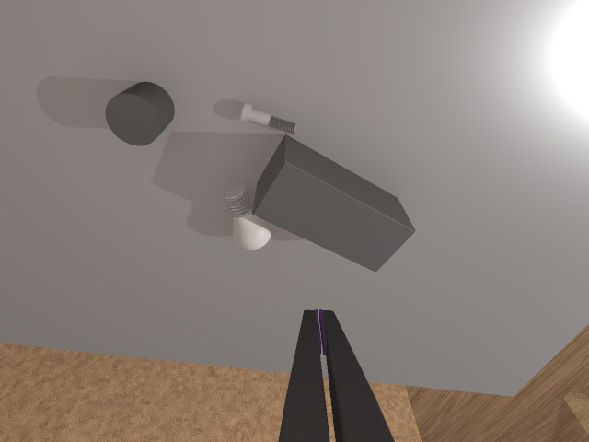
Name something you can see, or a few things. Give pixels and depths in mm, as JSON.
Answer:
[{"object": "cylinder", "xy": [140, 113], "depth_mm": 195}, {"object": "bolt", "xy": [265, 119], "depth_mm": 218}, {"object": "block", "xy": [330, 205], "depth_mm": 213}, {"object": "bulb", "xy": [245, 222], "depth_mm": 245}]

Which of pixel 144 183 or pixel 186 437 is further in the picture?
pixel 186 437

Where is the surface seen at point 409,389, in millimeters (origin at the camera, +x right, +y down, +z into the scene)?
(615, 907, 1808)

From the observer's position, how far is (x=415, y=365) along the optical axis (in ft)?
1.27

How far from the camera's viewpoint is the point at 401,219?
228mm

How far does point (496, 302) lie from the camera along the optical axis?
33.2 centimetres

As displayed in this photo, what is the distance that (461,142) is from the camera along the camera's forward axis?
0.24 m

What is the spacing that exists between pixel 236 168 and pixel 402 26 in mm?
140

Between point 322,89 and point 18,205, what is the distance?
24.8cm

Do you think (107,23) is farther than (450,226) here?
No

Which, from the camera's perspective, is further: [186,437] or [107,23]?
[186,437]

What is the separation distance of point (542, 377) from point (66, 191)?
2262 mm

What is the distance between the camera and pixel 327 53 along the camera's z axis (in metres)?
0.21

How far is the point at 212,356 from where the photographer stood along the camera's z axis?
1.227 feet

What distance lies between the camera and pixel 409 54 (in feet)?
0.68

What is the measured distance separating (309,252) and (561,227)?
0.698 ft

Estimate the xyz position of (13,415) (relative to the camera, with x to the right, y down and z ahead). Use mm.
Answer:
(-442, 306, 529)

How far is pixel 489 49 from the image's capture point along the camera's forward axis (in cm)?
20.6
